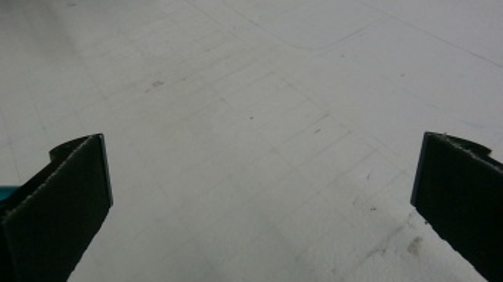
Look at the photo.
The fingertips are 0.073 m off the table.
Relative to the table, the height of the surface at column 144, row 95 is 0.000 m.
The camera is 0.163 m above the table.
